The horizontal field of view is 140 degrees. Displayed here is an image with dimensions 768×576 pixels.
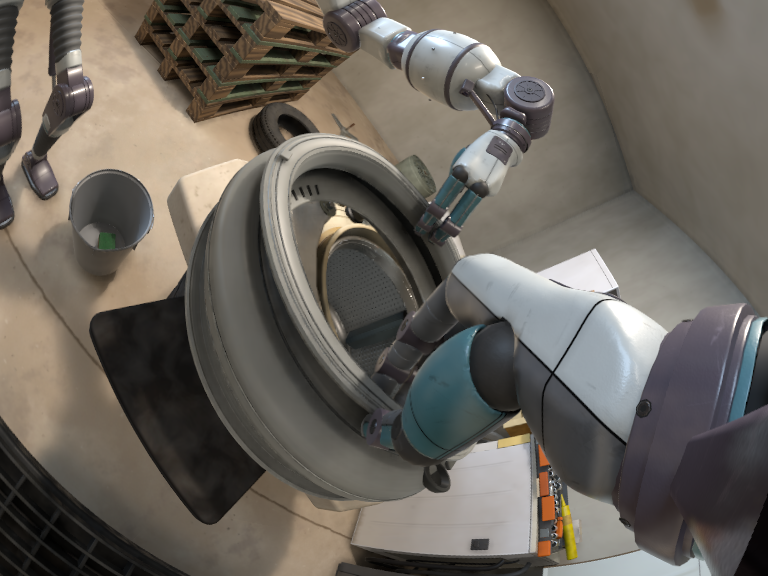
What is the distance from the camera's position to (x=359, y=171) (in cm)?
36.2

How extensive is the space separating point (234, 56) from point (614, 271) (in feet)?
10.667

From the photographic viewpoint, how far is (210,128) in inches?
53.72

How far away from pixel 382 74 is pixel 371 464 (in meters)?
3.839

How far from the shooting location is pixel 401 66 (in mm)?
521

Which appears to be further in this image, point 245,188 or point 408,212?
point 408,212

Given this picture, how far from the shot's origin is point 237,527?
0.803 m

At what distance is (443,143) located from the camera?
3.391 m

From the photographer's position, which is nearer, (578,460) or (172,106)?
(578,460)

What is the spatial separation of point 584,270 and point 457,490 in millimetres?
1455

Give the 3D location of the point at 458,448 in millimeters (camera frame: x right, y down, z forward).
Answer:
(29, 62, 108)

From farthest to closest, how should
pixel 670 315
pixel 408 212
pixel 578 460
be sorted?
pixel 670 315, pixel 408 212, pixel 578 460

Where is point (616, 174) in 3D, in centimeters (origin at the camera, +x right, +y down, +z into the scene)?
(287.0, -140.1, 297.4)

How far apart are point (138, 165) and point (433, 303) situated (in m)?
1.416

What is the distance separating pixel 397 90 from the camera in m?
3.130

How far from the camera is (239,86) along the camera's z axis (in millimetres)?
1412

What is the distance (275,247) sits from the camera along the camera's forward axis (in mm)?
179

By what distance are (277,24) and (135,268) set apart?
112.6 centimetres

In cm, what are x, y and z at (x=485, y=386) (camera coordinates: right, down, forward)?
(3.1, 3.0, 9.0)

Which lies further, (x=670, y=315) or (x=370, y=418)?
(x=670, y=315)

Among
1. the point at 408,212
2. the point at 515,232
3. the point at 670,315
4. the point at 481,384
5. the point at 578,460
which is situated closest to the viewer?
the point at 578,460

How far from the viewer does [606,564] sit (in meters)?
0.530

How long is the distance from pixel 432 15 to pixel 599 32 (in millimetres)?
1770
